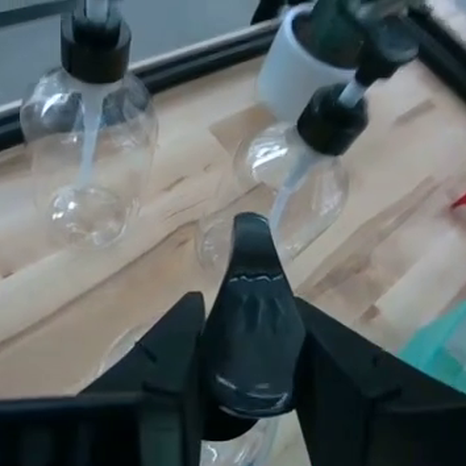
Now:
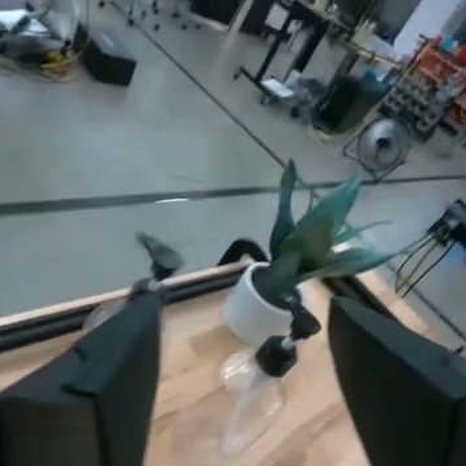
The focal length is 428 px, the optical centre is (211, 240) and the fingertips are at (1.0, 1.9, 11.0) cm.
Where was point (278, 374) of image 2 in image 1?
[334, 151]
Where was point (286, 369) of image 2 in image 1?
[347, 140]
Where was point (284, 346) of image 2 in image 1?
[345, 102]
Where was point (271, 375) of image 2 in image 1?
[324, 154]
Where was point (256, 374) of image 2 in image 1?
[300, 155]
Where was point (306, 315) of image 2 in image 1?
[384, 26]
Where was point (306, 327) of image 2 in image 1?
[385, 48]
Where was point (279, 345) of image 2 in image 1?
[336, 100]
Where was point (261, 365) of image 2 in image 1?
[307, 138]
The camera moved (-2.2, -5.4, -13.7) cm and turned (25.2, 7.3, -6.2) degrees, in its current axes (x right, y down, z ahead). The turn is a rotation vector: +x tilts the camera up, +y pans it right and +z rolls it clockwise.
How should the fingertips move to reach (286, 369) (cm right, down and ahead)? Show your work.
Same point in image 1: (347, 140)
Lens distortion: small
Corrected for the turn = (347, 140) rotated by (-25.2, -7.3, 6.2) degrees = (288, 343)
Parallax in y = 343 - 369 = -26 px
Pixels from centre = 343 - 240 = 103 px
Depth = (focal length * move down - pixels from centre * move ahead) / parallax = (428 * (-5.4) - 103 * (-13.7)) / (-26) = (-2311.2 - (-1411.1)) / (-26) = -900.1 / (-26) = 34.6 cm
Right of the camera = (x - centre x) * depth / focal length = (286 - 211) * 34.6 / 428 = 6.1 cm
Down from the camera = (y - centre y) * depth / focal length = (369 - 240) * 34.6 / 428 = 10.4 cm
From the fingertips = (right, down, depth) - fingertips = (6.1, 10.4, 34.6) - (1.0, 1.9, 11.0) = (5.1, 8.5, 23.6) cm
Is that point where the fingertips would close? no
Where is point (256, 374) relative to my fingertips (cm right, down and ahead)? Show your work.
Same point in image 1: (300, 155)
Lens distortion: small
Corrected for the turn = (300, 155) rotated by (-25.2, -7.3, 6.2) degrees = (243, 353)
Parallax in y = 353 - 374 = -21 px
Pixels from centre = 353 - 240 = 113 px
Depth = (focal length * move down - pixels from centre * move ahead) / parallax = (428 * (-5.4) - 113 * (-13.7)) / (-21) = (-2311.2 - (-1548.1)) / (-21) = -763.1 / (-21) = 36.3 cm
Right of the camera = (x - centre x) * depth / focal length = (256 - 211) * 36.3 / 428 = 3.8 cm
Down from the camera = (y - centre y) * depth / focal length = (374 - 240) * 36.3 / 428 = 11.4 cm
From the fingertips = (right, down, depth) - fingertips = (3.8, 11.4, 36.3) - (1.0, 1.9, 11.0) = (2.8, 9.5, 25.3) cm
Is that point where the fingertips would close? no
